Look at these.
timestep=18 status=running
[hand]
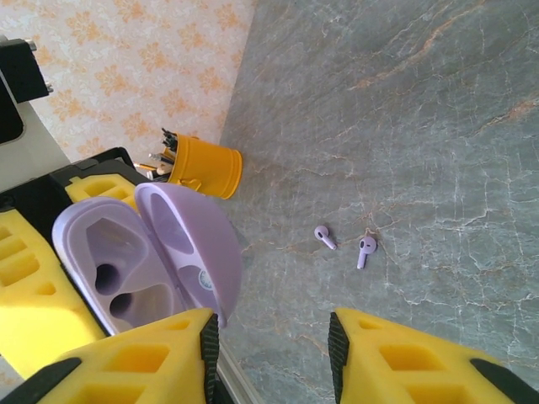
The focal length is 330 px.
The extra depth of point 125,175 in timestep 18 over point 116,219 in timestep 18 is 5.0cm.
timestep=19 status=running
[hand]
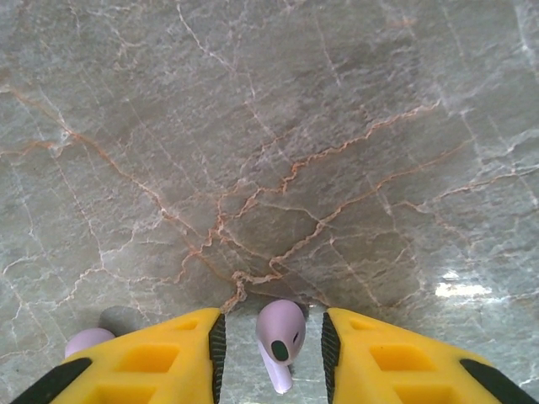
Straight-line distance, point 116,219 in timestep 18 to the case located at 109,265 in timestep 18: 1.4cm.
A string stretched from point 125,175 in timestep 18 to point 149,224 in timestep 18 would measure 4.1cm.
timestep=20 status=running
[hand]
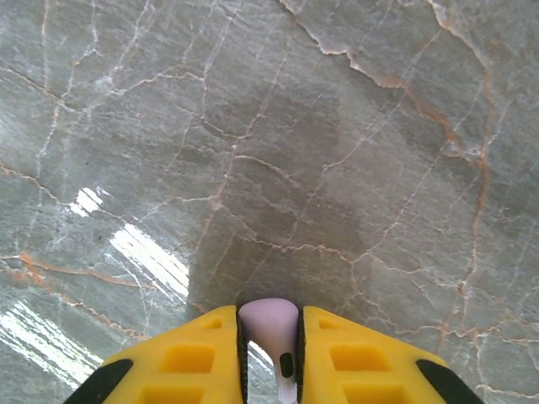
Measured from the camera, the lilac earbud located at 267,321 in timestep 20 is 8.4cm away.
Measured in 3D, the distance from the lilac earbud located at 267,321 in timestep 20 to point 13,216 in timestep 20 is 7.5cm.
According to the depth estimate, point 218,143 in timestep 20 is 8.4cm from the camera.
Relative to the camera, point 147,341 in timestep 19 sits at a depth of 7.1cm.
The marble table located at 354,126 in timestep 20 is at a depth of 8.3cm.
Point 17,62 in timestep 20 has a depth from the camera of 8.1cm.
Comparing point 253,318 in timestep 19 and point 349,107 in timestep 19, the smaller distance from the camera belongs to point 349,107 in timestep 19.
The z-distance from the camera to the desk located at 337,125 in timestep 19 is 7.8cm.
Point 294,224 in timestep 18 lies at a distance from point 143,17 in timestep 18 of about 52.9cm.
